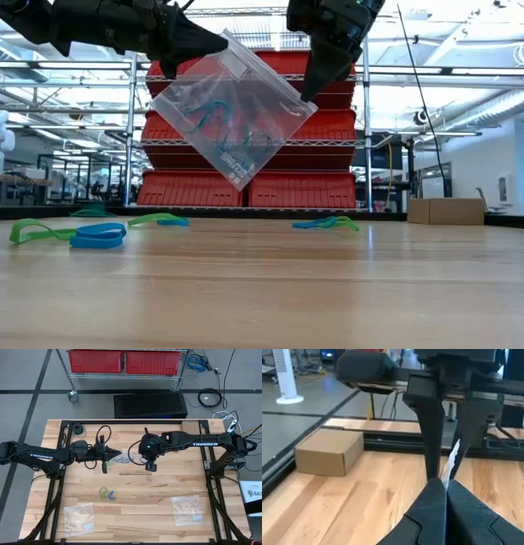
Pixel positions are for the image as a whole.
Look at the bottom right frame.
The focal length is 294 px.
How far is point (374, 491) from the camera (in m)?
0.53
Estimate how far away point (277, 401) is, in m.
3.30
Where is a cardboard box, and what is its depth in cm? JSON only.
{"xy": [329, 450], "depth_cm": 56.3}
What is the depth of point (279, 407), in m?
3.12
